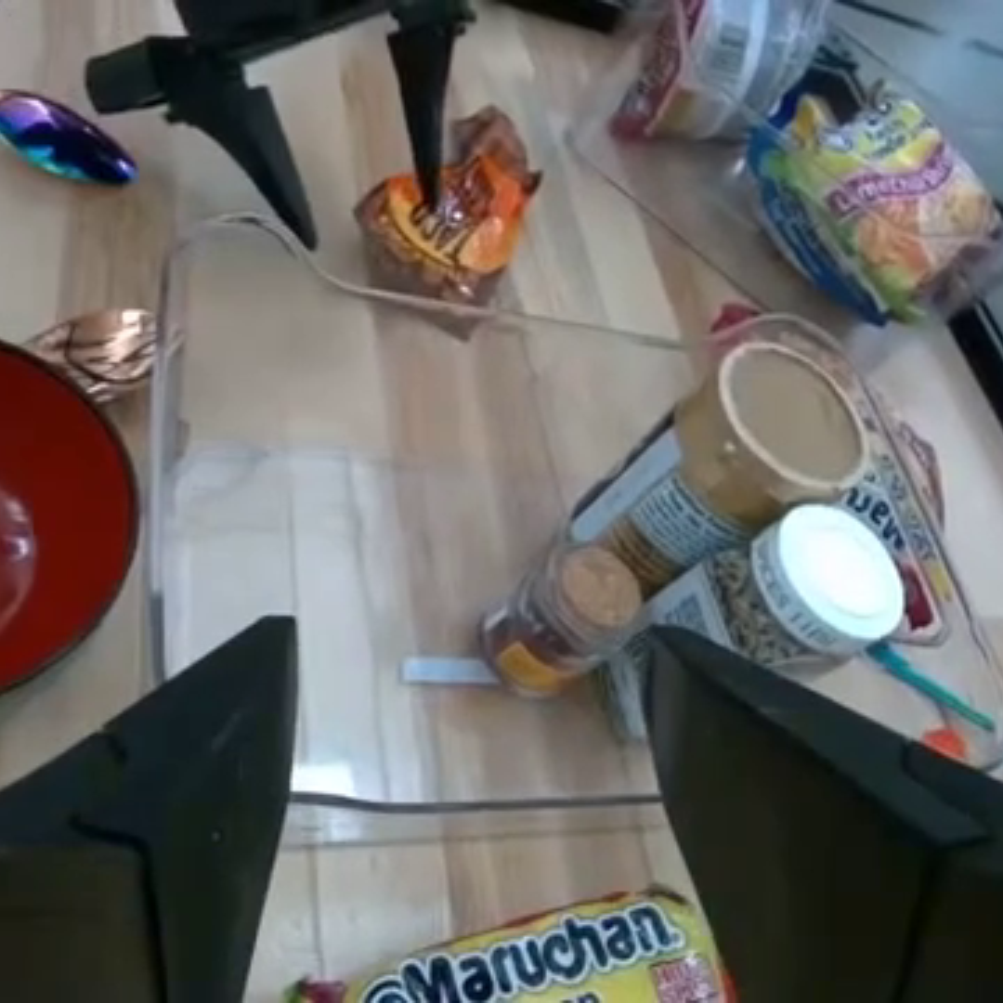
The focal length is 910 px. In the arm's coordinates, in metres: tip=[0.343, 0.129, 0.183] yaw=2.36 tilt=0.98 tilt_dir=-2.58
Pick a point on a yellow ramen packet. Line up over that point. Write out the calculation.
Yellow ramen packet: at (617, 948)
Where the gripper would land: (214, 919)
Error right in the image ≈ 0.110 m
Error up in the image ≈ -0.007 m
Image right, in the arm's axes = (cos(yaw), sin(yaw)) = (cos(2.36), sin(2.36)) = (-0.710, 0.704)
Image up, in the arm's axes = (-sin(yaw), cos(yaw)) = (-0.704, -0.710)
Move = error right × image right + error up × image up = 0.110 × (-0.710, 0.704) + (-0.007) × (-0.704, -0.710) = (-0.073, 0.082) m
New position = tip + move = (0.343, 0.129) + (-0.073, 0.082) = (0.270, 0.211) m
Length of the move = √((-0.073)² + 0.082²) = 0.110 m
Lined up to begin with (within 0.02 m)? 0.110 ≥ 0.02, so no
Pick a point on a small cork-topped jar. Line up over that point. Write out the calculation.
Small cork-topped jar: at (561, 625)
Where the gripper would land: (214, 919)
Error right in the image ≈ 0.097 m
Error up in the image ≈ 0.088 m
Image right, in the arm's axes = (cos(yaw), sin(yaw)) = (cos(2.36), sin(2.36)) = (-0.710, 0.704)
Image up, in the arm's axes = (-sin(yaw), cos(yaw)) = (-0.704, -0.710)
Move = error right × image right + error up × image up = 0.097 × (-0.710, 0.704) + 0.088 × (-0.704, -0.710) = (-0.131, 0.006) m
New position = tip + move = (0.343, 0.129) + (-0.131, 0.006) = (0.212, 0.135) m
Length of the move = √((-0.131)² + 0.006²) = 0.131 m
Lined up to begin with (within 0.02 m)? 0.131 ≥ 0.02, so no
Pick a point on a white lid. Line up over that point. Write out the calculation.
White lid: at (826, 553)
Where the gripper would land: (214, 919)
Error right in the image ≈ 0.155 m
Error up in the image ≈ 0.093 m
Image right, in the arm's axes = (cos(yaw), sin(yaw)) = (cos(2.36), sin(2.36)) = (-0.710, 0.704)
Image up, in the arm's axes = (-sin(yaw), cos(yaw)) = (-0.704, -0.710)
Move = error right × image right + error up × image up = 0.155 × (-0.710, 0.704) + 0.093 × (-0.704, -0.710) = (-0.176, 0.043) m
New position = tip + move = (0.343, 0.129) + (-0.176, 0.043) = (0.167, 0.172) m
Length of the move = √((-0.176)² + 0.043²) = 0.181 m
Lined up to begin with (within 0.02 m)? 0.181 ≥ 0.02, so no
